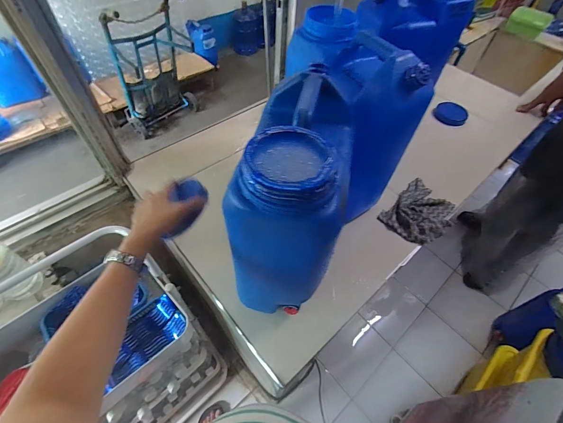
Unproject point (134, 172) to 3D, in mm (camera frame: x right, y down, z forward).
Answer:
(-458, -121, 894)

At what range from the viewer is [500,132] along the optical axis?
130.0 cm

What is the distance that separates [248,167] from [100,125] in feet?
2.090

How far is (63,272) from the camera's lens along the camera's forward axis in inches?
33.12

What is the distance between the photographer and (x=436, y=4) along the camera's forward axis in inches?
31.90

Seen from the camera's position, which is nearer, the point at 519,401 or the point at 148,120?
the point at 519,401

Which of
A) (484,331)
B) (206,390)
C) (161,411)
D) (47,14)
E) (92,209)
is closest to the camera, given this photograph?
(47,14)

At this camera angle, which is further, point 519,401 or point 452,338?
point 452,338

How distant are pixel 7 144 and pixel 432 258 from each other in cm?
317.5

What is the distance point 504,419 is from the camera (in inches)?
26.18

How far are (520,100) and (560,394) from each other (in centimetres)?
119.1

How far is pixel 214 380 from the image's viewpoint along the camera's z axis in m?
1.211

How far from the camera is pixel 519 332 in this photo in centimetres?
140.7

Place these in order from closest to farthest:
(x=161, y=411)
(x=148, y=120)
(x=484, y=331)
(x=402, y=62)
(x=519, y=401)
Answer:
(x=402, y=62) < (x=519, y=401) < (x=161, y=411) < (x=484, y=331) < (x=148, y=120)

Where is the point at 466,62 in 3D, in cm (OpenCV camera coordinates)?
(137.1, -110.1, 212.1)

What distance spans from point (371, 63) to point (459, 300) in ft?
5.621

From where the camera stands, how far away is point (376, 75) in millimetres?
531

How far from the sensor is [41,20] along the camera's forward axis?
55.5 cm

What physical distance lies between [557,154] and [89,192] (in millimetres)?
1981

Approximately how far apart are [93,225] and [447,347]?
1.726 metres

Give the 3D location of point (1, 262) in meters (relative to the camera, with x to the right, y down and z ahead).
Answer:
(-0.639, 0.116, 0.652)

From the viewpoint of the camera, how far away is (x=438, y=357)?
1.518m

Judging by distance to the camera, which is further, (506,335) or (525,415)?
(506,335)
